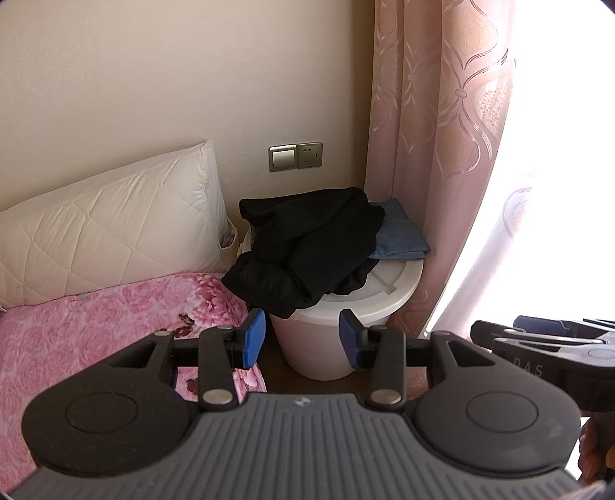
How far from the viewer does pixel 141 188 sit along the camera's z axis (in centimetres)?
61.7

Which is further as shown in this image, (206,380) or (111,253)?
(111,253)

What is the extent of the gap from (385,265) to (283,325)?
332 millimetres

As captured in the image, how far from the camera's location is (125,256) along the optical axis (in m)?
0.651

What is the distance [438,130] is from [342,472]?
0.650m

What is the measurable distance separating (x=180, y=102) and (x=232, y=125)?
165mm

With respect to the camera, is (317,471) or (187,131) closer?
(317,471)

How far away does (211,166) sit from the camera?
717 millimetres

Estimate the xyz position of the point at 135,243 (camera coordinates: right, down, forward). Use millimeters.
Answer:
(-425, -5, 649)

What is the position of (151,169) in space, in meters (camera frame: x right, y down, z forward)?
(-0.370, -0.186, 0.621)

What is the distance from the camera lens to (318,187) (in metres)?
0.958

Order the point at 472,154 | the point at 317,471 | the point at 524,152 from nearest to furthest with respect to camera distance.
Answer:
the point at 317,471
the point at 524,152
the point at 472,154

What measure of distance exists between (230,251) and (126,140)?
1.484 feet

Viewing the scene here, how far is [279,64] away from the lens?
663 millimetres

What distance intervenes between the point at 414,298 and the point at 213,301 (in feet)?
1.884

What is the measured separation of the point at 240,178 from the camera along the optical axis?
85.4cm

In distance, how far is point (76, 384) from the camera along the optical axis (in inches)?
2.01

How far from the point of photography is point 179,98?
25.22 inches

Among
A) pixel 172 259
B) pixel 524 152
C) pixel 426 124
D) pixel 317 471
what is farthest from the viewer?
pixel 172 259

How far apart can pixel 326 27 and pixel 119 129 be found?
635 mm

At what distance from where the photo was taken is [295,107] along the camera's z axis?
0.755 meters

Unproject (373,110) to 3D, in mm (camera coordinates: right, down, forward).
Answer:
(201, -380, 726)
